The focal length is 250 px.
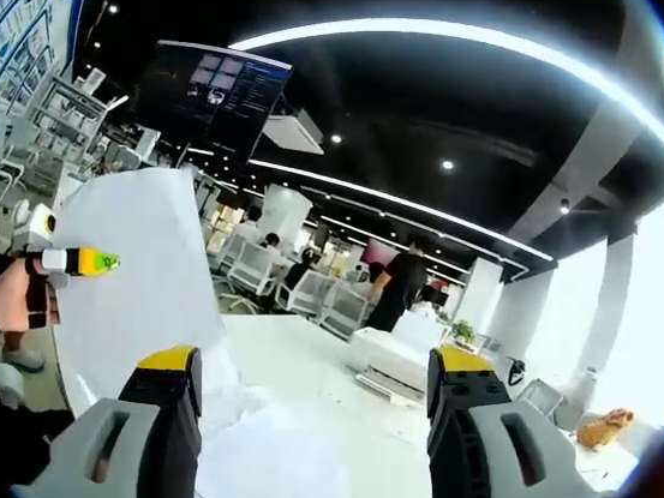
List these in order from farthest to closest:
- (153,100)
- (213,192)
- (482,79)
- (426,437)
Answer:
(213,192)
(482,79)
(153,100)
(426,437)

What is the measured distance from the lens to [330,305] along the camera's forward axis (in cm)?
296.6

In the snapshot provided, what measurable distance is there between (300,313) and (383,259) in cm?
132.0

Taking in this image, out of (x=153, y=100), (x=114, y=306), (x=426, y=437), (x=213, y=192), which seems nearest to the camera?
(x=114, y=306)

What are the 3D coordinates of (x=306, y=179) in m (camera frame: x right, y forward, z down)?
(-0.554, 5.486, -1.556)

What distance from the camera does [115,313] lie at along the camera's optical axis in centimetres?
18.1

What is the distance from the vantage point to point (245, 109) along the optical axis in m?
0.65

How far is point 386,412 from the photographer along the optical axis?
62.4 centimetres

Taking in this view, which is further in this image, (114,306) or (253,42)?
(253,42)

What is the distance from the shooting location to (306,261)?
324.0 cm

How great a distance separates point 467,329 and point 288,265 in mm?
2762

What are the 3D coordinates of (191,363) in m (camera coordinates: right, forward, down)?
(-0.056, 0.084, 0.048)

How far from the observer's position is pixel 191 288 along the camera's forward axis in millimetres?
233

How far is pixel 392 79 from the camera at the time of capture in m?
2.06

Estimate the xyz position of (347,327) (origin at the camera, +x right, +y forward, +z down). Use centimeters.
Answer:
(17.7, 266.7, 85.1)

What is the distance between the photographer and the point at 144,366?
0.07 m

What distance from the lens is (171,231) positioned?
0.24 m

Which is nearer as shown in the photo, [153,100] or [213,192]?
[153,100]

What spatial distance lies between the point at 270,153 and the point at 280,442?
521.8cm

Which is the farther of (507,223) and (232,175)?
(232,175)

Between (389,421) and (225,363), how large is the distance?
1.883 feet

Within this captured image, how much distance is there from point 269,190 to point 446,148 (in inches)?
158.87

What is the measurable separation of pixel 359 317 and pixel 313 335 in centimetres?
160.1
